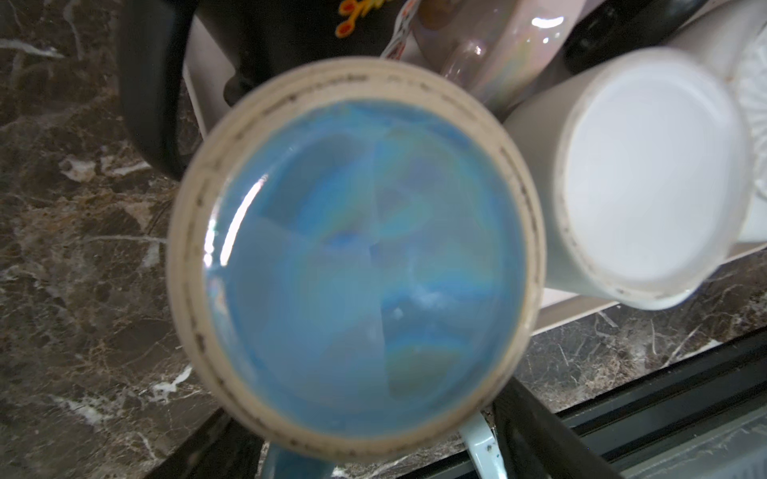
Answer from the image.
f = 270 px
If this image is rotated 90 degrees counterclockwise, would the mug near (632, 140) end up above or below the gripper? Above.
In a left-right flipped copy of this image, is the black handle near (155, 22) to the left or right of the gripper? Right.
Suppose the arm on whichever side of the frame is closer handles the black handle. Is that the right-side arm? No.
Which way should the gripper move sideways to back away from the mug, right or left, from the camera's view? Left.
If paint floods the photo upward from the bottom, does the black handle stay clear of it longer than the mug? Yes.
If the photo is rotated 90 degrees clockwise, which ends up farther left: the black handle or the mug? The mug.
